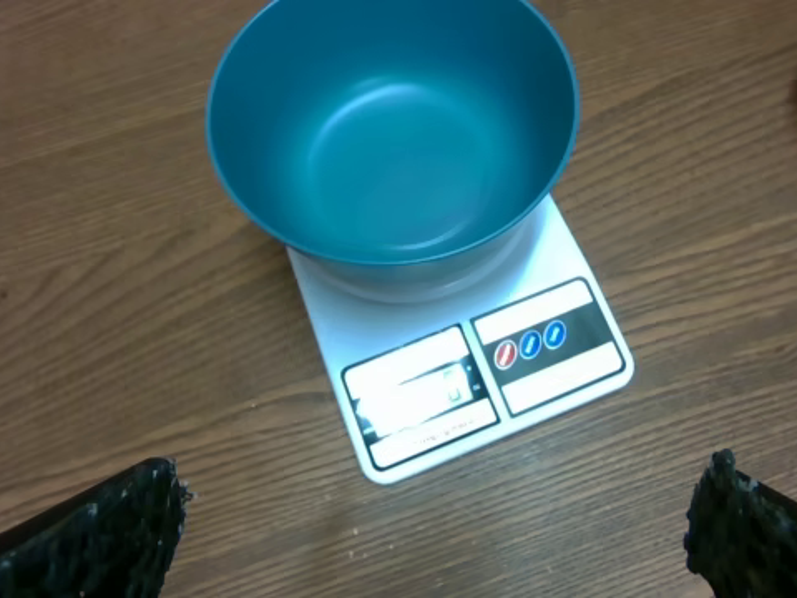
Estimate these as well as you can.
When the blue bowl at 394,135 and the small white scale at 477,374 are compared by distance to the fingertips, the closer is the small white scale.
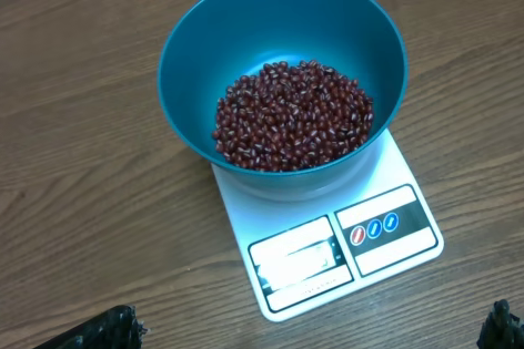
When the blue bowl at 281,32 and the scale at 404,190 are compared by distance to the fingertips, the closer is the scale.
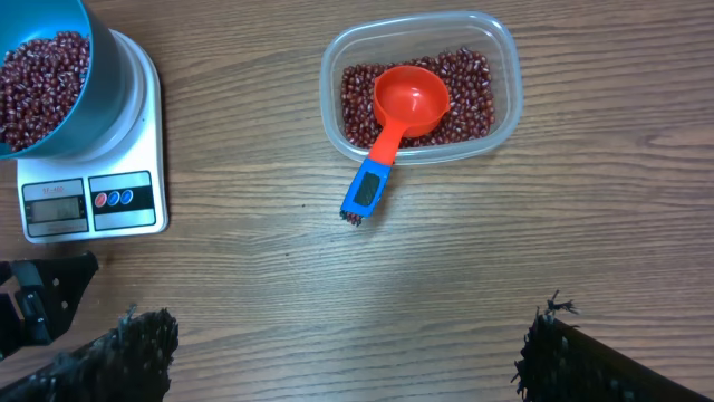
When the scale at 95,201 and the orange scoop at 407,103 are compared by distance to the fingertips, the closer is the orange scoop.
